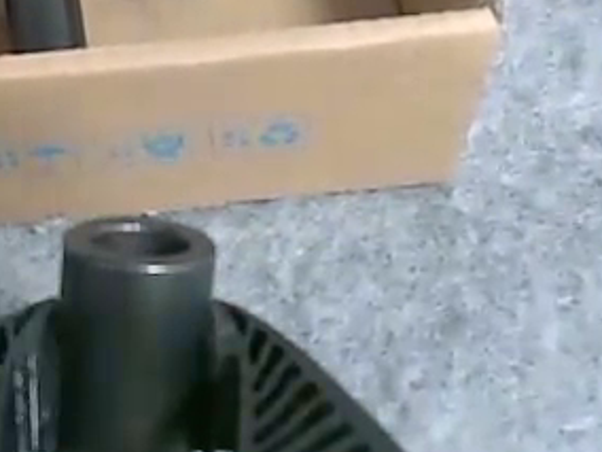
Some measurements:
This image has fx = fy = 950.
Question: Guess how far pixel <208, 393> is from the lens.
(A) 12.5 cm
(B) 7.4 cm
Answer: A

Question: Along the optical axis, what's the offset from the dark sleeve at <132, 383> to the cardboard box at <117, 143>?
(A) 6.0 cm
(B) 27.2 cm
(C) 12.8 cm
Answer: A

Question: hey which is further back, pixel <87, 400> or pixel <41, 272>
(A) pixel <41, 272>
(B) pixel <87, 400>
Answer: A

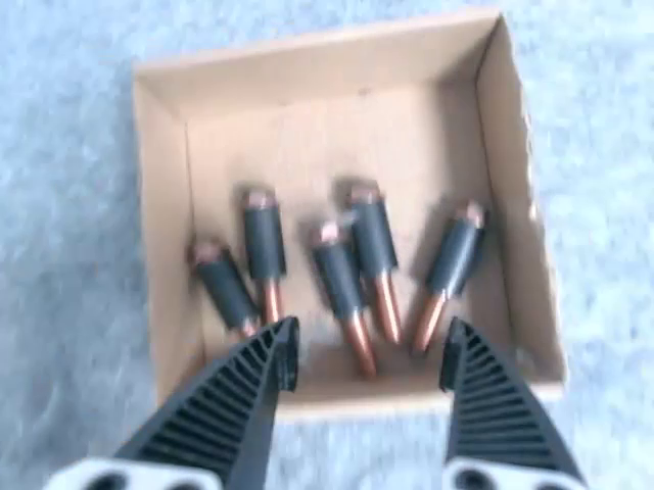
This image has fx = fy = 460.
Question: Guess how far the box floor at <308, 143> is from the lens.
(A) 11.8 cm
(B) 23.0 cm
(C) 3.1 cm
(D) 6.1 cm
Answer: B

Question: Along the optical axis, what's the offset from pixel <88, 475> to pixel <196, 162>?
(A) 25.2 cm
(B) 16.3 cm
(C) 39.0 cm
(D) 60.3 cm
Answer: B

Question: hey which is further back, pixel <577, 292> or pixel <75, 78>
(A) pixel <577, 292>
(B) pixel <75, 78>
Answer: B

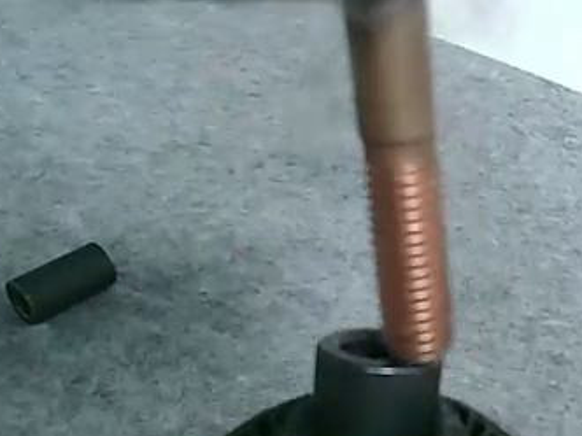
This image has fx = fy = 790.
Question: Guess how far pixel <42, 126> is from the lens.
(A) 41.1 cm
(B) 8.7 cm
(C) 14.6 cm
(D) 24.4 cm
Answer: A

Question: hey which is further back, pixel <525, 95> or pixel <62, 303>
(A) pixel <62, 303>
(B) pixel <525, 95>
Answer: B

